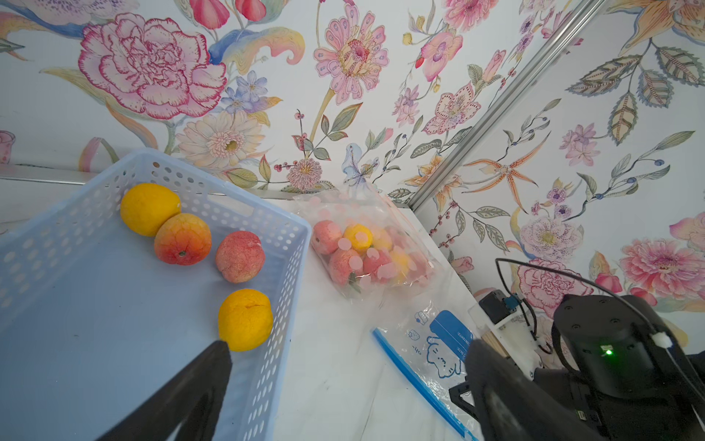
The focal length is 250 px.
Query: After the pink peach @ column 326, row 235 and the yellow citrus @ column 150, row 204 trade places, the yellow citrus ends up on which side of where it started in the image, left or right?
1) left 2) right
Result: 2
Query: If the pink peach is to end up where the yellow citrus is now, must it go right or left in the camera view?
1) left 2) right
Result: 1
